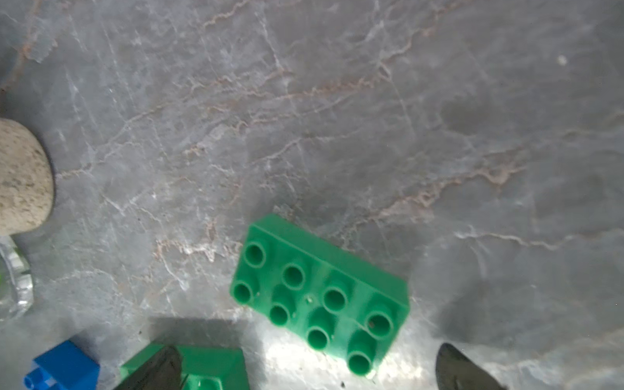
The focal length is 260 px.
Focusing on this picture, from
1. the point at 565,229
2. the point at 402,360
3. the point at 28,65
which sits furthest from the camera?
the point at 28,65

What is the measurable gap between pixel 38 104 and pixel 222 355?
16.9 centimetres

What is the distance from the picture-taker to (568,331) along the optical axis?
9.0 cm

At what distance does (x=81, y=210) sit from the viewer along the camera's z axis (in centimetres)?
15.1

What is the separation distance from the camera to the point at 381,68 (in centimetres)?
9.8

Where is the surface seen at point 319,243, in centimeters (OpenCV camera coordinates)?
(0.3, 1.9, 10.6)

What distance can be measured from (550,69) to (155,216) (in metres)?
0.172

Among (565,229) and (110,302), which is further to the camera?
(110,302)

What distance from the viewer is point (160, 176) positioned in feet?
0.433

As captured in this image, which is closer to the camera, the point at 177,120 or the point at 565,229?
the point at 565,229

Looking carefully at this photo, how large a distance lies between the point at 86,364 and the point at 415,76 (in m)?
0.242

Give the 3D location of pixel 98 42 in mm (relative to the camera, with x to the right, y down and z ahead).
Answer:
(-106, -71, 132)

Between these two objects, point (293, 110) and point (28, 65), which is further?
point (28, 65)

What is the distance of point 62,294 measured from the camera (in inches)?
6.57

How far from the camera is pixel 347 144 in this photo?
4.10 inches

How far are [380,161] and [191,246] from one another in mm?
100

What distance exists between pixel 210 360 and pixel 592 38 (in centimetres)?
18.6

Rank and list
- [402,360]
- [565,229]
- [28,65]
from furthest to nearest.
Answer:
[28,65], [402,360], [565,229]

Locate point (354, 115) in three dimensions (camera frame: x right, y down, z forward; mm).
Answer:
(16, -28, 102)

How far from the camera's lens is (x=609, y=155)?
82 millimetres

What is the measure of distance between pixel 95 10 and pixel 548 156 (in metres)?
0.202

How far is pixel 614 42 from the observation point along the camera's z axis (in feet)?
0.260

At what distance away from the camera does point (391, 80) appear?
0.318 ft
